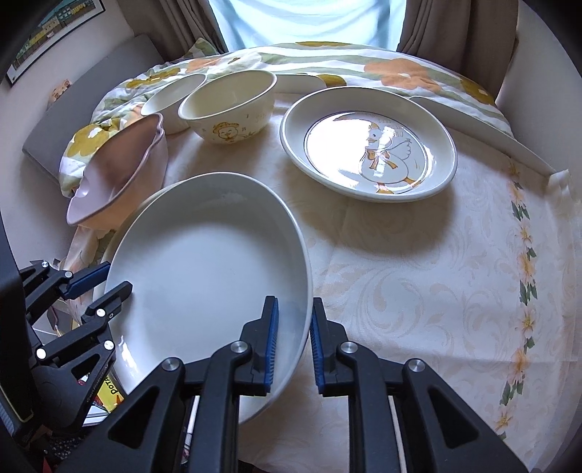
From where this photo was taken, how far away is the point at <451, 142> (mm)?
157 millimetres.

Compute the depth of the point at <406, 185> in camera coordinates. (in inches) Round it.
7 inches.

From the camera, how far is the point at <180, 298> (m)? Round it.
0.15 metres.

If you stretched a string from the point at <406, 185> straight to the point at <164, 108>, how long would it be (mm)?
293 millimetres.

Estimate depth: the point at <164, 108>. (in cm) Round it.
21 centimetres.

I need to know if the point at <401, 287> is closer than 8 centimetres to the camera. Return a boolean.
False

